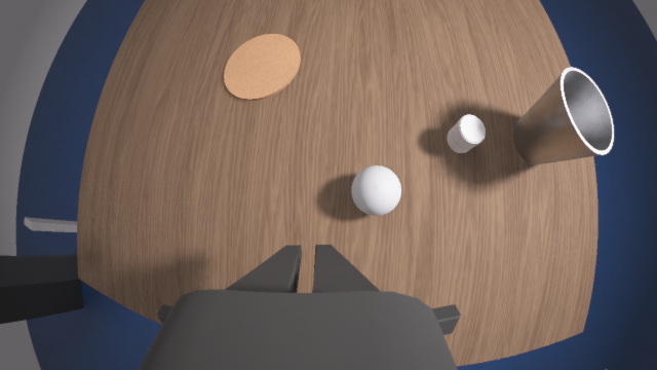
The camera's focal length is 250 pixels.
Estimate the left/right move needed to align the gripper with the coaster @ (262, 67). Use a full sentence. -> For the fingers to line up with the coaster, the hand should shift 6.0 centimetres left.
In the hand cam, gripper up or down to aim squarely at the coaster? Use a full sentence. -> Pointing the TCP at the coaster means moving it in the image up.
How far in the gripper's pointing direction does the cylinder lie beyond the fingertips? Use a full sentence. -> To be level with the cylinder, the gripper must still advance 8.6 centimetres.
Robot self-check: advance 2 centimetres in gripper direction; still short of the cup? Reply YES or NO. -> YES
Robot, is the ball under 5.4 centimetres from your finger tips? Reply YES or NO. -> NO
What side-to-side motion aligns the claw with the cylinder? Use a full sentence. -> Seen from the wrist camera, the cylinder is offset from the fingertips by 12.4 centimetres right.
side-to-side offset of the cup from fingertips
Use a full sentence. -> The left/right displacement of the cup relative to the tool tip is 18.6 centimetres right.
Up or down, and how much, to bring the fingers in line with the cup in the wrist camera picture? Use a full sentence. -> In the end effector frame, the vertical misalignment between the approach axis and the cup is 6.3 centimetres up.
